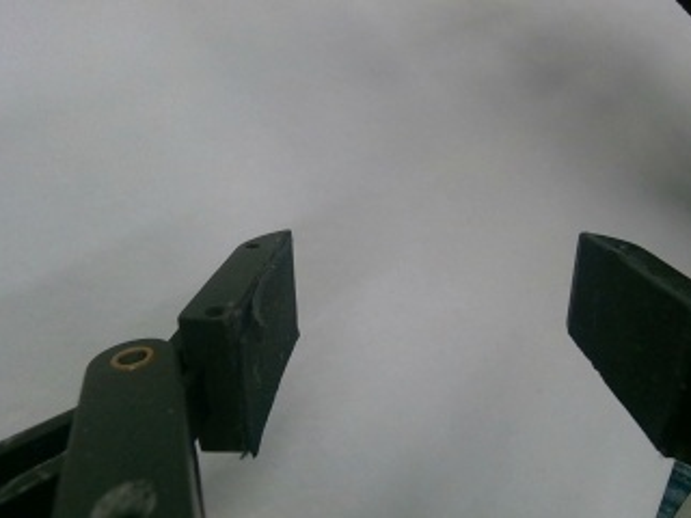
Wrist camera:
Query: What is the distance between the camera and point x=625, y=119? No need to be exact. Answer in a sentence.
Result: Its depth is about 29 cm.
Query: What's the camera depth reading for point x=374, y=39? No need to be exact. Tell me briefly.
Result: Looks like 24 cm.
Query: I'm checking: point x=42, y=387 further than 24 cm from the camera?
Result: no
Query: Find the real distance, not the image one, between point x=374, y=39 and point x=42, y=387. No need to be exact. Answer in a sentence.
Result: It comes to 20 cm.
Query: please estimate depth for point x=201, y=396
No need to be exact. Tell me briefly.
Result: 7 cm from the camera.
